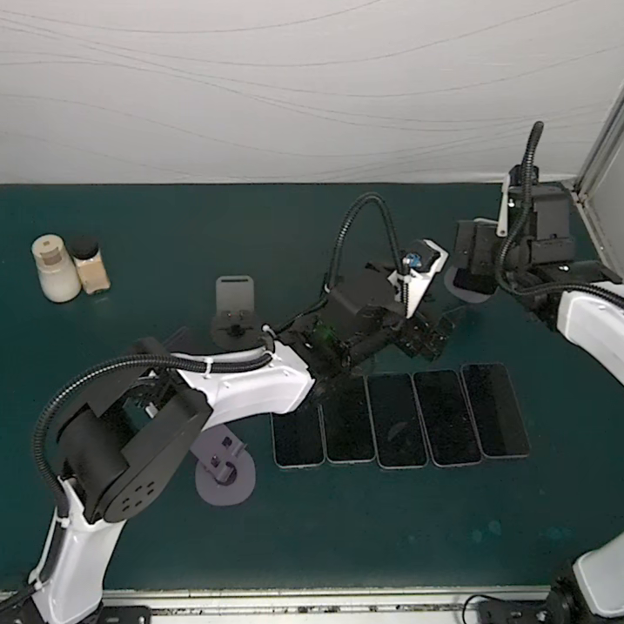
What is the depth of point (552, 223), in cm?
70.0
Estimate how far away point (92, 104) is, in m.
1.135
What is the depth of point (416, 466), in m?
0.887
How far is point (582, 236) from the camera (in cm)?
118.5
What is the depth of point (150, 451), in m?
0.529
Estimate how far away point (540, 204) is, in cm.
69.4
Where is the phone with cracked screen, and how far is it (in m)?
(442, 398), 0.953 m
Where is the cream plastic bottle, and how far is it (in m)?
(60, 281), 1.053 m
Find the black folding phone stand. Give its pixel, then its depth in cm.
(341, 298), 68.5 cm
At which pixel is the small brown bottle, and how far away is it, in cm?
(88, 258), 101.6 cm
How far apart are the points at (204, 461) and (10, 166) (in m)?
0.730
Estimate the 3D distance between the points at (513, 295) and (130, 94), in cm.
71.3
